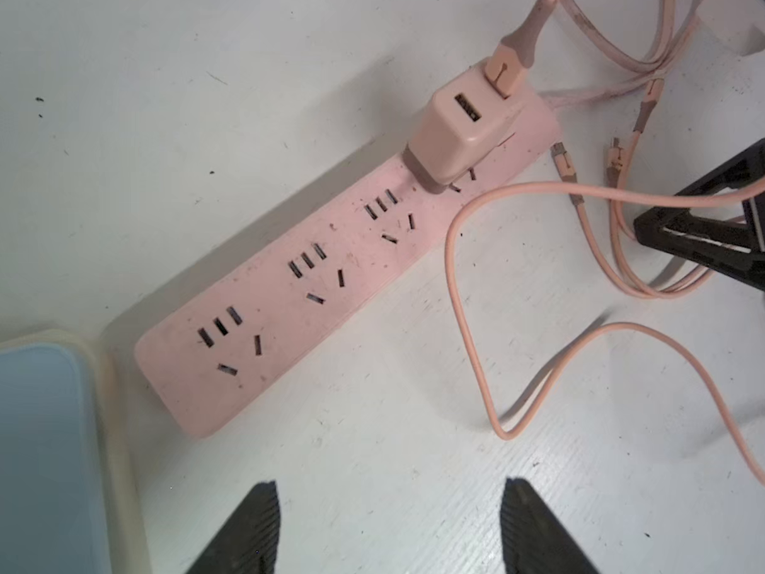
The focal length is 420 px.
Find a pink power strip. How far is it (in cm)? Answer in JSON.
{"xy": [239, 334], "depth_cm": 16.6}
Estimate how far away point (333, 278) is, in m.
0.18
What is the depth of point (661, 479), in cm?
22.5
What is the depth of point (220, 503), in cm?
17.3
